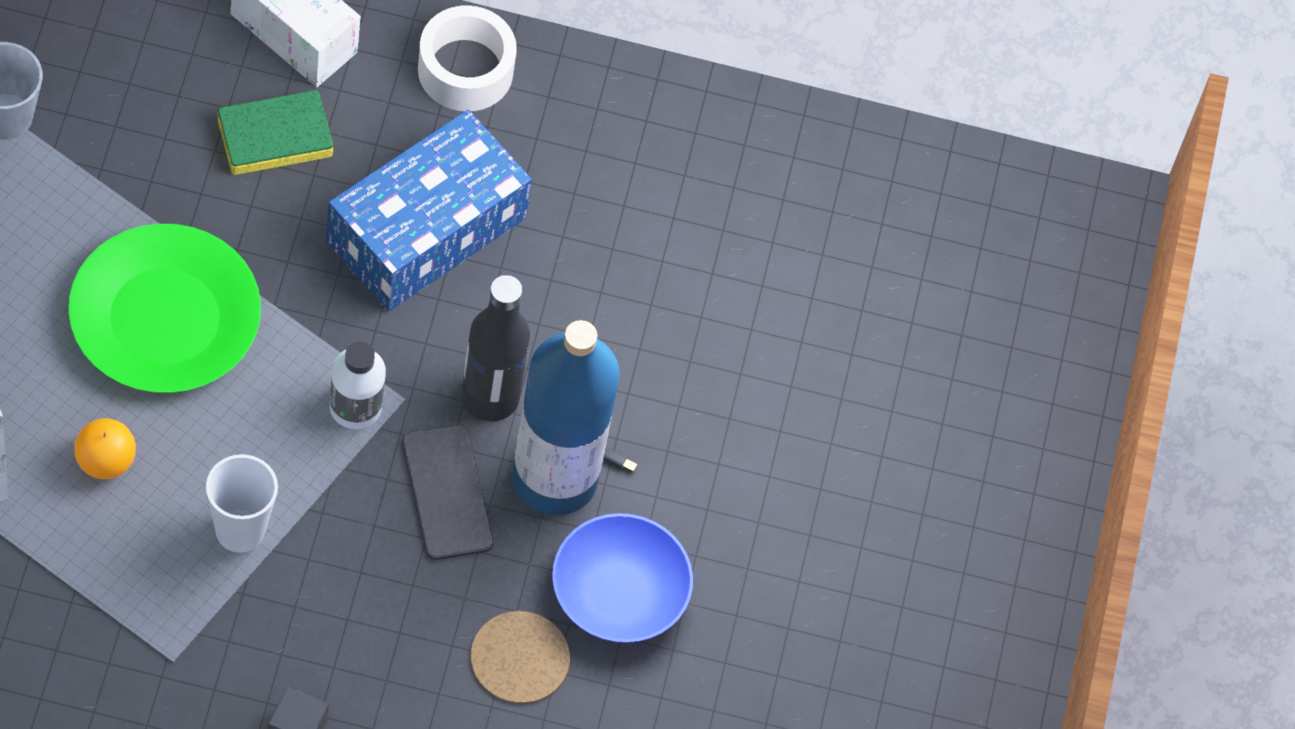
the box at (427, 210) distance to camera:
15.1 feet
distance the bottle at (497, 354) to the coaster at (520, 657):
1.0 feet
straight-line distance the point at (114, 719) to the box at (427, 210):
2.0 feet
